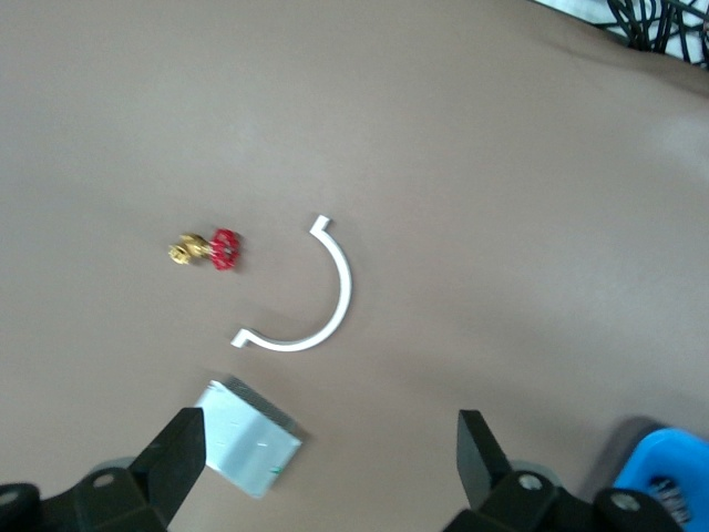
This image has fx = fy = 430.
finger-to-red handwheel gap (centimeters) ... 39.2
